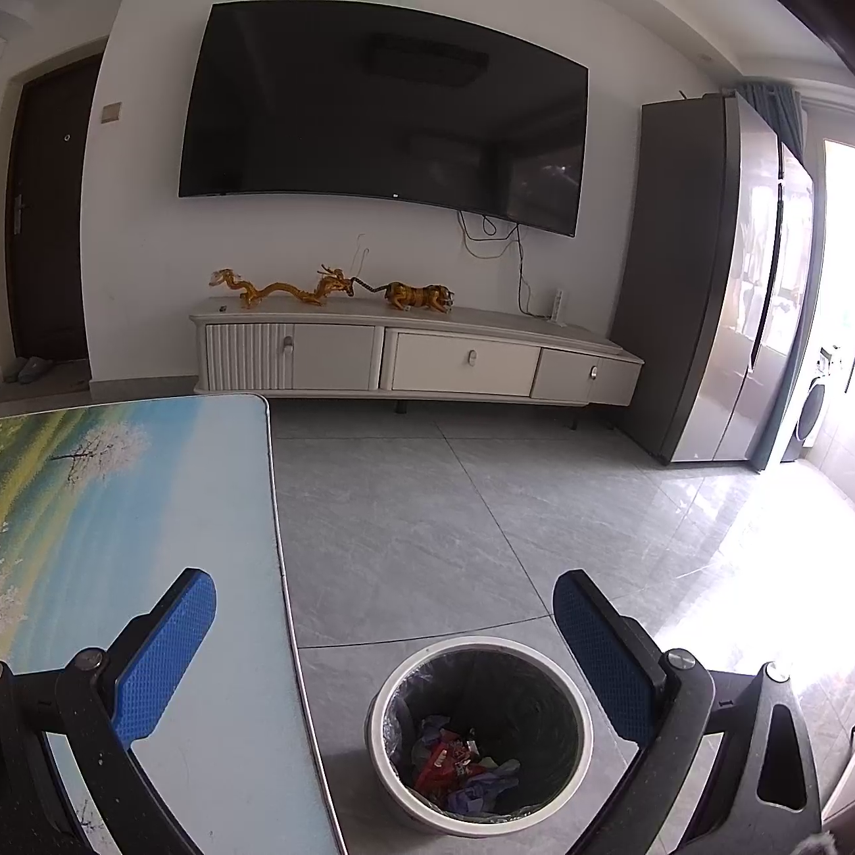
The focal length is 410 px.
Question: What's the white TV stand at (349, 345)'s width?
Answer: 0.318 meters

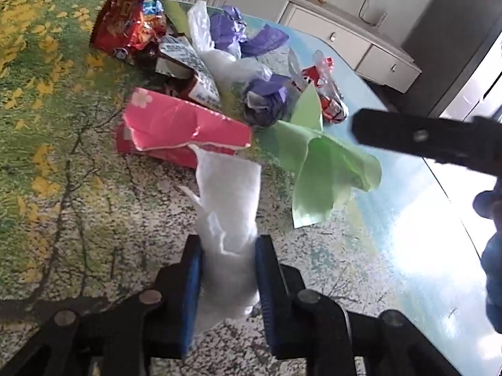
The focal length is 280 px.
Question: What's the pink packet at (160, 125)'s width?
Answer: 0.035 meters

